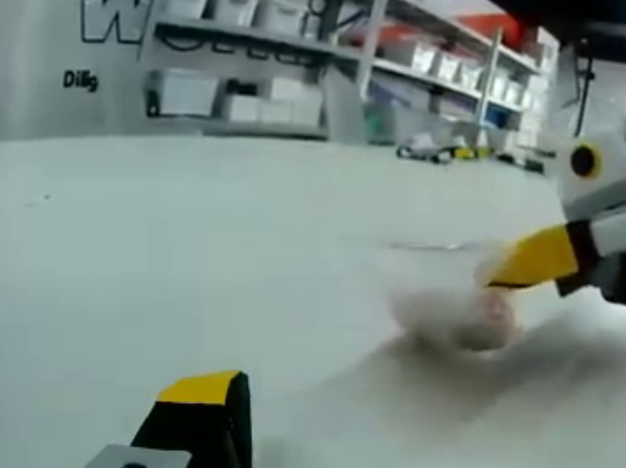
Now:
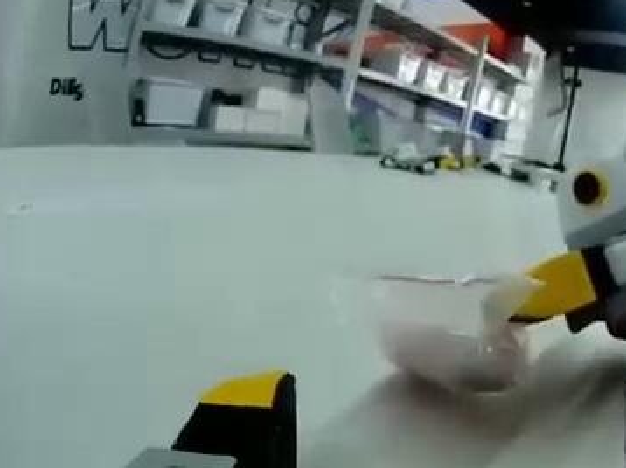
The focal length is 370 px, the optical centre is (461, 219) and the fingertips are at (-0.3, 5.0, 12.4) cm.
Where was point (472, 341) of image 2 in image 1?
[468, 305]
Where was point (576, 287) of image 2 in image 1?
[561, 256]
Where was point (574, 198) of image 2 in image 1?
[571, 171]
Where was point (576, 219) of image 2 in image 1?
[572, 191]
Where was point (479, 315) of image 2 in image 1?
[473, 281]
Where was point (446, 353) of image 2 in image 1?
[444, 316]
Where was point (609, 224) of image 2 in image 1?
[602, 196]
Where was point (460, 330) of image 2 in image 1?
[457, 295]
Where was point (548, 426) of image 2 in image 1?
[542, 389]
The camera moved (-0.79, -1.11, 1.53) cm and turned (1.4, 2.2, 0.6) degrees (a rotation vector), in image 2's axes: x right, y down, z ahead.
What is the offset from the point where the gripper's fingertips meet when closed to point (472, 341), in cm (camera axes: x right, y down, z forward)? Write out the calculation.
Same point in image 1: (468, 305)
Lens distortion: too large to triangulate
Estimated depth ≈ 15.0 cm
Right of the camera ≈ 0.5 cm
Down from the camera ≈ 5.2 cm
Offset = (right, down, depth) − fingertips = (0.5, 5.2, 15.0) − (-0.3, 5.0, 12.4) = (0.8, 0.2, 2.6) cm
Between the fingers? no
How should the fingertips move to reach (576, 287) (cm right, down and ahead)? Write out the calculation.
Same point in image 1: (561, 256)
Lens distortion: too large to triangulate
Estimated depth ≈ 17.2 cm
Right of the camera ≈ 5.6 cm
Down from the camera ≈ 3.3 cm
Offset = (right, down, depth) − fingertips = (5.6, 3.3, 17.2) − (-0.3, 5.0, 12.4) = (5.9, -1.7, 4.8) cm
Between the fingers? no
